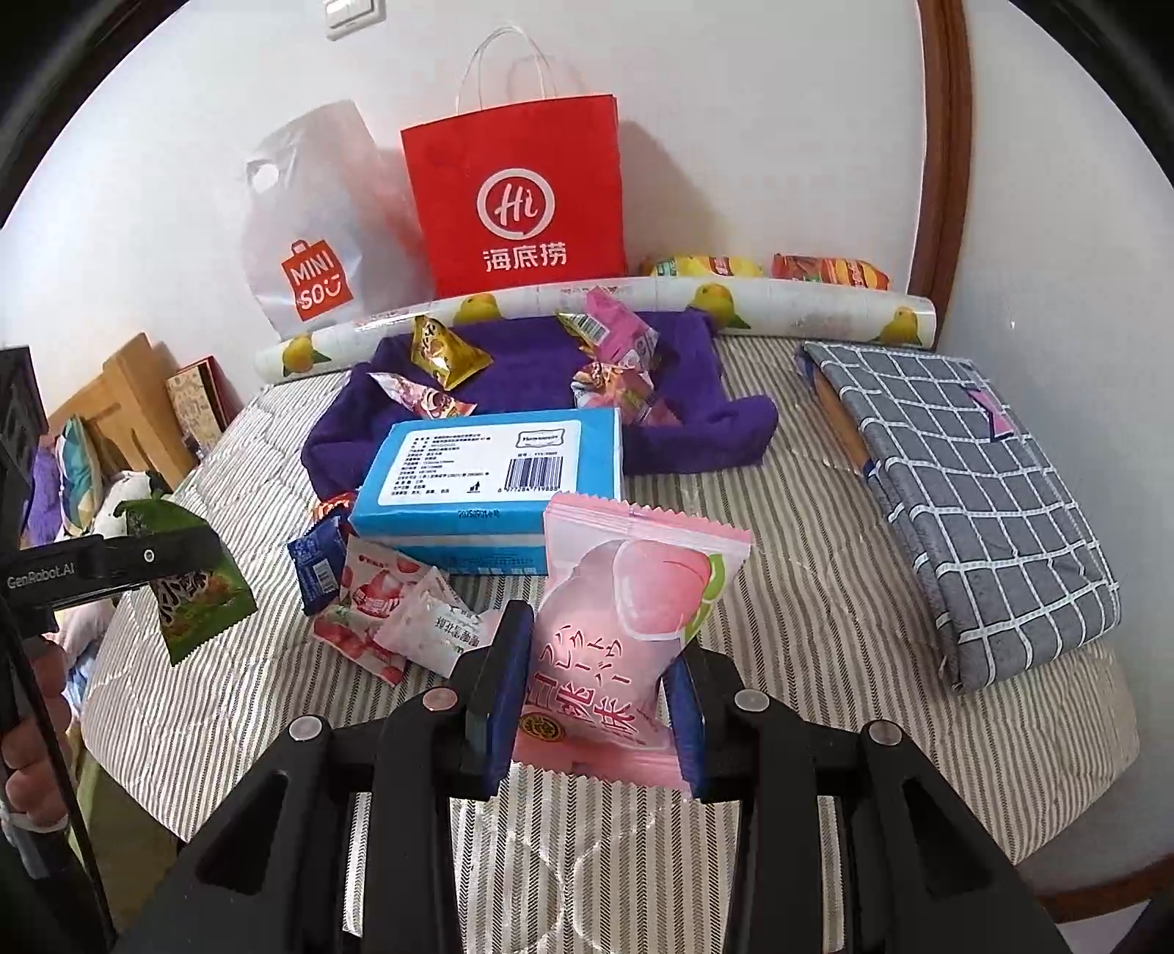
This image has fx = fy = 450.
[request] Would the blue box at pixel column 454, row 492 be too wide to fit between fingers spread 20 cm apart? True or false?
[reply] false
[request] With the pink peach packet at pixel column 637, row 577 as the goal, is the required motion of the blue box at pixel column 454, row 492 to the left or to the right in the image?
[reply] right
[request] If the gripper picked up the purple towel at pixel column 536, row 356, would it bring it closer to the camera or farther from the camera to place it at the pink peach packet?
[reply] closer
